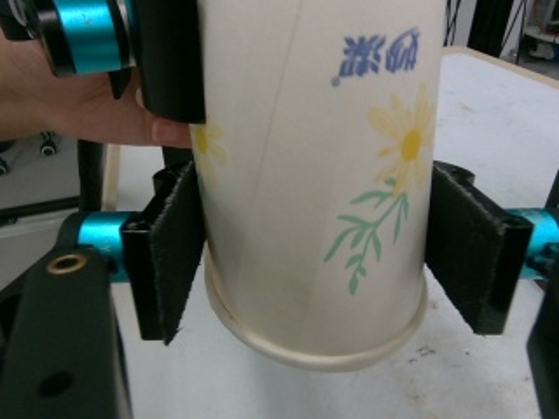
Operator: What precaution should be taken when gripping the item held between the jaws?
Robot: It should be gripped gently, because a thin-walled paper cup may be crushed by excessive pressure.
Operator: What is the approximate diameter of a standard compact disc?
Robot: A standard compact disc is approximately 12 centimetres in diameter.
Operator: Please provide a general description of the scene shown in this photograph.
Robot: A pale paper cup decorated with yellow flowers, green leaves and blue lettering is positioned upside down between two black gripper jaws with bright blue fittings. A person's hand is visible at the left, and a white tabletop lies beneath and behind the cup.
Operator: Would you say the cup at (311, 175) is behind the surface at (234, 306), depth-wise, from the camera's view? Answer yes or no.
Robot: no
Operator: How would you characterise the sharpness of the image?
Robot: The image is somewhat soft, although the main printed patterns remain clearly discernible.
